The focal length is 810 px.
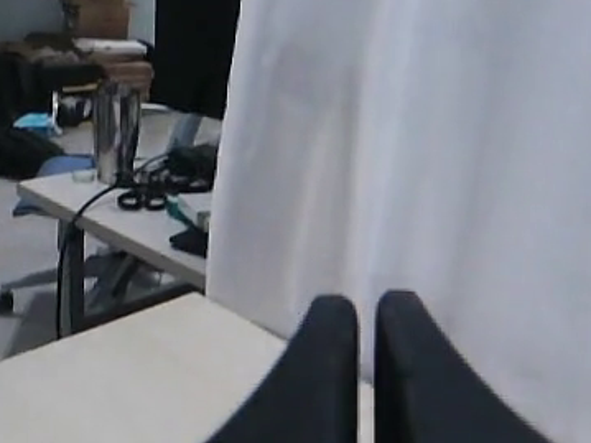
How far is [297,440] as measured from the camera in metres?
0.078

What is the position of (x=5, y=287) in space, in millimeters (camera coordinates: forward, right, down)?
(2619, -901, 201)

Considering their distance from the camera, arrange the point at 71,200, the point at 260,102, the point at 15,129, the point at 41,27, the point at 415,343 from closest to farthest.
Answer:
1. the point at 415,343
2. the point at 260,102
3. the point at 71,200
4. the point at 15,129
5. the point at 41,27

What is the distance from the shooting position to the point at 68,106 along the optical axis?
4.259m

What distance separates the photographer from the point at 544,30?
75.2 cm

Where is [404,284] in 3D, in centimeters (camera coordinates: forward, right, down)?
(89.2, 11.9, 6.9)

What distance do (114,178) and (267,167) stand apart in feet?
2.061

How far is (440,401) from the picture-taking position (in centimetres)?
8.4

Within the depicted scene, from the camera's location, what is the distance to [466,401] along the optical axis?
85 mm

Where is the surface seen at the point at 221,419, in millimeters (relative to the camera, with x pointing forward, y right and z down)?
(844, -74, 198)

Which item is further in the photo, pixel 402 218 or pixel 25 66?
pixel 25 66

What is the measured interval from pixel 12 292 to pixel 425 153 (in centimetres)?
209.0

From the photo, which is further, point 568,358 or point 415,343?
point 568,358

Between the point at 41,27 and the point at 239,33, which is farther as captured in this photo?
the point at 41,27

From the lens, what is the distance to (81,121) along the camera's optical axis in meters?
4.285

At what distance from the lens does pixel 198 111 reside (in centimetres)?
141.9

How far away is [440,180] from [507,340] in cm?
17.5

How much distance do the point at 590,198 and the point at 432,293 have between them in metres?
0.204

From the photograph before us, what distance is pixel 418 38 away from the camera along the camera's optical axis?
828 millimetres

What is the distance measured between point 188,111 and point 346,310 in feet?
4.423

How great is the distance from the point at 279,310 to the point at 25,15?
4.134 m

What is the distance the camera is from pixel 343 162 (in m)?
0.920

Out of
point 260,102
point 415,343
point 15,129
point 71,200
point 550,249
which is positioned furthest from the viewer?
point 15,129
